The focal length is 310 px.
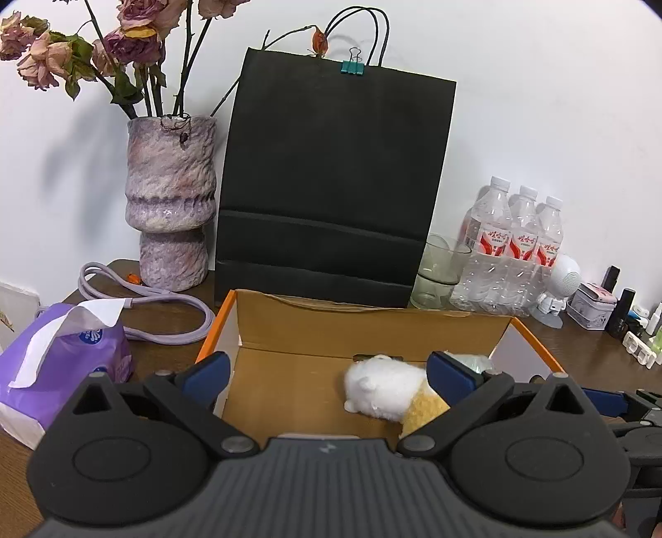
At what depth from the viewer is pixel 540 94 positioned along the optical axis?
370 mm

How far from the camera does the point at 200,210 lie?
369 millimetres

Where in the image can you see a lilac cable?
(165, 298)

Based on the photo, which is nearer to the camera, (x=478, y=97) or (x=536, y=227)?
(x=478, y=97)

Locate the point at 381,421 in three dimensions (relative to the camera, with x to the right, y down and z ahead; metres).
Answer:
(0.048, 0.131, 0.259)

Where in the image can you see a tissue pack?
(62,359)

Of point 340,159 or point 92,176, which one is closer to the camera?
point 340,159

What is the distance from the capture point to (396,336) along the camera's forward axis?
0.324 meters

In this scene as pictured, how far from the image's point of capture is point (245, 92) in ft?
0.961

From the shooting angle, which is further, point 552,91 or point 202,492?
point 552,91

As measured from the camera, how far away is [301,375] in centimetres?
30.0

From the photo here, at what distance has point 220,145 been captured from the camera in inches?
15.67

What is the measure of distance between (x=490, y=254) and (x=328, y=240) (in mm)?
263

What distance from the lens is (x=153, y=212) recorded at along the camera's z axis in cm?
33.2

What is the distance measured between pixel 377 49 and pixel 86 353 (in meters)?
0.504

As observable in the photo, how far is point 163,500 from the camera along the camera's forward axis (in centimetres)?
3.8

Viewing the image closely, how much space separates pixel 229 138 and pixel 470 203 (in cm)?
37.8

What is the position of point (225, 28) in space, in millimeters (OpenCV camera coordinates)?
(-157, -377, 334)

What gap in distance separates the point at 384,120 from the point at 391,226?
12.5 cm
